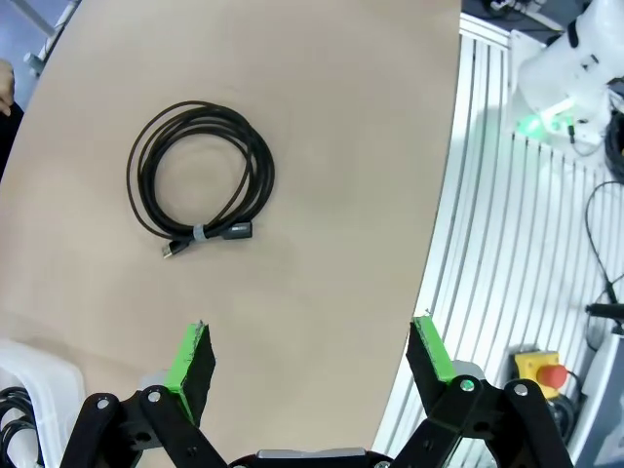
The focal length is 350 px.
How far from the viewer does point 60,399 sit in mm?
289

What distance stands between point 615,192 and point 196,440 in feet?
2.644

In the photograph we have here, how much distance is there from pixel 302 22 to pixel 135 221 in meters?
0.320

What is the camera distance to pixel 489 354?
1.651 ft

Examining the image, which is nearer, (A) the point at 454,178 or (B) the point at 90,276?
(B) the point at 90,276

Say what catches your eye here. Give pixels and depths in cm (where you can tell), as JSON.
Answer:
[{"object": "bin", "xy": [29, 380], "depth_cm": 25.2}, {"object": "cable", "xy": [200, 171]}]

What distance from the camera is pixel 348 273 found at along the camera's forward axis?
14.47 inches

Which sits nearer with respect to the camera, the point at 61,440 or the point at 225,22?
the point at 61,440

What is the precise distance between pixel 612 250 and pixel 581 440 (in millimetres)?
370

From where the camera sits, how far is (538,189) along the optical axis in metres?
0.523

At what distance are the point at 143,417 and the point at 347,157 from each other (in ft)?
1.100

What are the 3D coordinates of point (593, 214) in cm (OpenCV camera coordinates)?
(53.8, -4.9, 52.0)

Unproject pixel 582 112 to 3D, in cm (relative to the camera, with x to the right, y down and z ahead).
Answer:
(47.5, -22.3, 45.8)

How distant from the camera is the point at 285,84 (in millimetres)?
385

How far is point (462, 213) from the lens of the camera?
20.46 inches

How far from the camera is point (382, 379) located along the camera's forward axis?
35.9cm

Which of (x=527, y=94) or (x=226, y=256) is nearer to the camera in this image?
(x=226, y=256)

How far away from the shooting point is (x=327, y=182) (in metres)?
0.375
